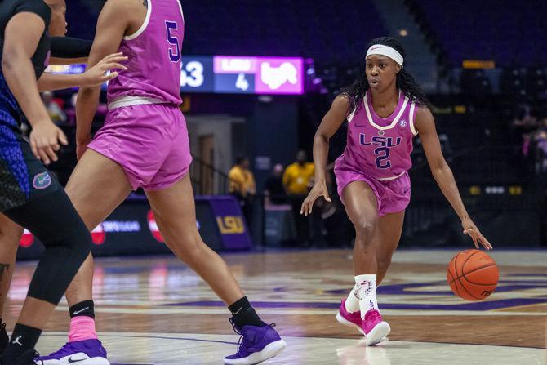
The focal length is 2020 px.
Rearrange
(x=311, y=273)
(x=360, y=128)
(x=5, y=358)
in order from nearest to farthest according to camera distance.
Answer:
(x=5, y=358) → (x=360, y=128) → (x=311, y=273)

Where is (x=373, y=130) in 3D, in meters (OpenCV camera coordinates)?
(0.65, -0.34, 13.11)

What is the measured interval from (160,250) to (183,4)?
526 inches

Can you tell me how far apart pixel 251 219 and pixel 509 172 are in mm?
5494

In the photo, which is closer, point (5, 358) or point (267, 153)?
point (5, 358)

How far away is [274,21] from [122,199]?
36.4 meters

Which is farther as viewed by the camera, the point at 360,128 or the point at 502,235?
the point at 502,235

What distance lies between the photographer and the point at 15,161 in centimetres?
846

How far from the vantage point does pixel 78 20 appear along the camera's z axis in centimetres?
4179

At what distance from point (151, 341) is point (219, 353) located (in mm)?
1101

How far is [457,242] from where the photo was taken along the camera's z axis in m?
39.8

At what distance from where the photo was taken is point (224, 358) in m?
10.4

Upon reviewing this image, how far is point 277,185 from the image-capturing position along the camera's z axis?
40.6m

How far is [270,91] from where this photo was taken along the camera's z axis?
1646 inches

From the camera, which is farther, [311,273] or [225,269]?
[311,273]

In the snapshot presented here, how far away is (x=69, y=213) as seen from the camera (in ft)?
28.3

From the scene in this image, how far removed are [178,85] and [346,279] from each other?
41.3 feet

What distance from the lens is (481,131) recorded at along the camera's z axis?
43338 mm

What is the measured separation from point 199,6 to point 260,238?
25.7ft

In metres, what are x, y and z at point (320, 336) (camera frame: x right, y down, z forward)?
(0.29, 0.96, 12.64)

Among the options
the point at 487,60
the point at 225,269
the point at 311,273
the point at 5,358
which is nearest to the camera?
the point at 5,358

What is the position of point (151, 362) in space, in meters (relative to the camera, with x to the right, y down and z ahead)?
(-0.62, 0.92, 10.33)

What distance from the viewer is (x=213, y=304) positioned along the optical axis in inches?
667
